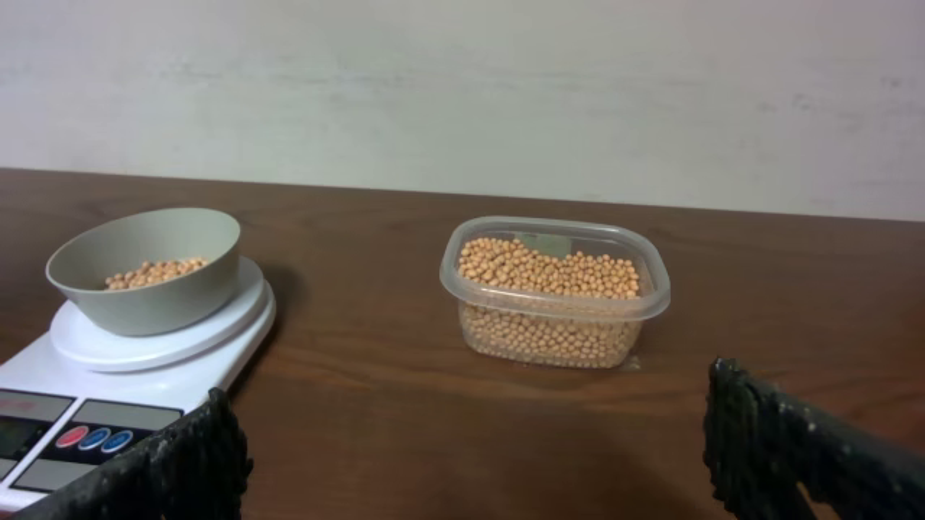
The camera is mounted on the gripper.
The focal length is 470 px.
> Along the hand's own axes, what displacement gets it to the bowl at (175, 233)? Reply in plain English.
You'd move 23.5cm left, 7.0cm down and 28.4cm forward.
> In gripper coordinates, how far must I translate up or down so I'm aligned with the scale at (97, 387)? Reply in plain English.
The gripper should go 12.9cm down.
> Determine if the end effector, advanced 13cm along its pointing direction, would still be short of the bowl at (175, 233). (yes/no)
Yes
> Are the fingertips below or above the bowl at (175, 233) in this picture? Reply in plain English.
The fingertips appear below the bowl at (175, 233) in the picture.
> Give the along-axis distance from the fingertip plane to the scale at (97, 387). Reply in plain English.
The scale is 16.4cm ahead.
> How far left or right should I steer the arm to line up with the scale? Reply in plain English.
Maybe 23.3cm left.
